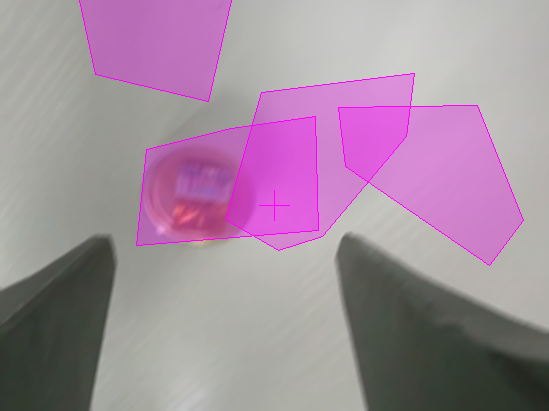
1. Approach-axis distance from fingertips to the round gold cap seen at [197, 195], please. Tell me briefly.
About 1.0 in, forward only.
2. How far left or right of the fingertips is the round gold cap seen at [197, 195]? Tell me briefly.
That's 0.4 in left.
